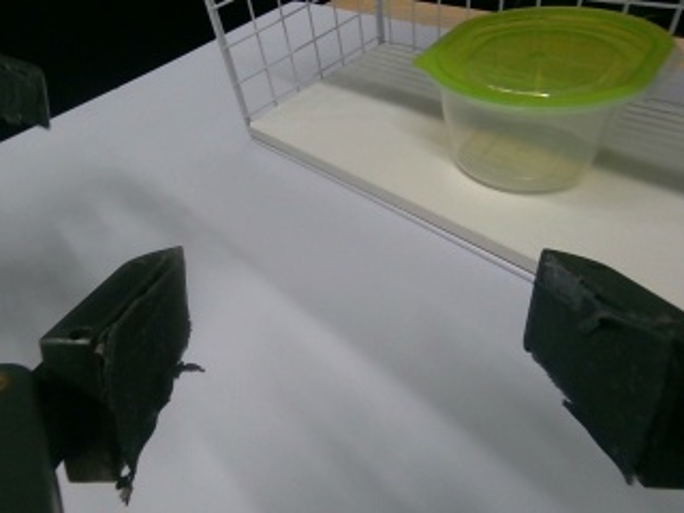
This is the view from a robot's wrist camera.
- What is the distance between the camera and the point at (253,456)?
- around 18.6 centimetres
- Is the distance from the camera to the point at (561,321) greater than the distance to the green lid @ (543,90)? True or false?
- false
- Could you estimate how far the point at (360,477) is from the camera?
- around 17.6 centimetres
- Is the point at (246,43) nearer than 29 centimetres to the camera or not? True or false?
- false
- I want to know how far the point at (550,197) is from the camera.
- around 24.7 centimetres
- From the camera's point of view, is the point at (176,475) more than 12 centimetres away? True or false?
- true
